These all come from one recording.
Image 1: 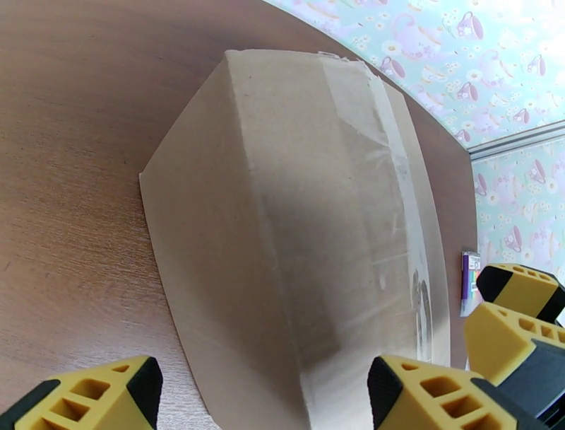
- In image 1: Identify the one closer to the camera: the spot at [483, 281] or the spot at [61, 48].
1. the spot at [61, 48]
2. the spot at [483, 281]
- 2.
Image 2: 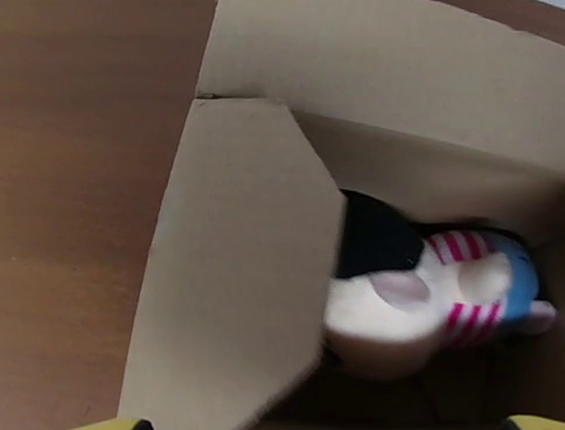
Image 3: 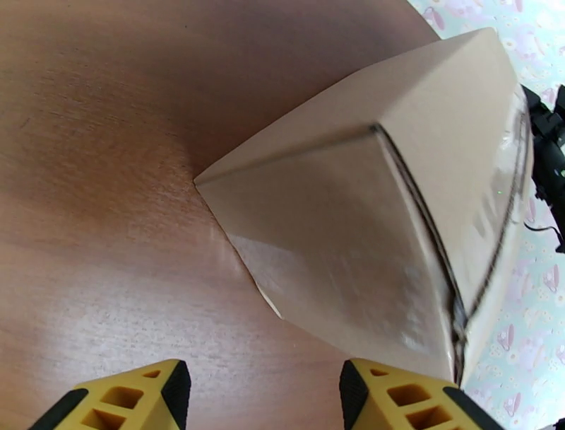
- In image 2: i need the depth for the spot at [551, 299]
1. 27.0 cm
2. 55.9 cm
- 1.
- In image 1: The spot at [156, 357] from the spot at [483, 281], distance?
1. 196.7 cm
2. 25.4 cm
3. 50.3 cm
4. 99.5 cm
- 2.
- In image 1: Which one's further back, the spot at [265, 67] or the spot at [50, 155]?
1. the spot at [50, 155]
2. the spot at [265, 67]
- 1.
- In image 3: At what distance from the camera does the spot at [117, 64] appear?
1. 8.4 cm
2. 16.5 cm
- 2.
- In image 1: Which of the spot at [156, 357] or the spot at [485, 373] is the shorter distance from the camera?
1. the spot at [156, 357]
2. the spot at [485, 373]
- 2.
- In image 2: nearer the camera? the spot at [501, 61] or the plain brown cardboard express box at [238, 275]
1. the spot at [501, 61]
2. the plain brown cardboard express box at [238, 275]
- 2.
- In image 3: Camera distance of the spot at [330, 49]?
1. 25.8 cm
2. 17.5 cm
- 1.
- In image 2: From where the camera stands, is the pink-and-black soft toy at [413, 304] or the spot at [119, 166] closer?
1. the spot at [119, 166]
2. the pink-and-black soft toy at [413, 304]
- 2.
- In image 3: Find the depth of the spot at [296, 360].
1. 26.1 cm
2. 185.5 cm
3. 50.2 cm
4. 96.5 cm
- 1.
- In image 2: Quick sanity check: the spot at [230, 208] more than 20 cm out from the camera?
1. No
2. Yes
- 1.
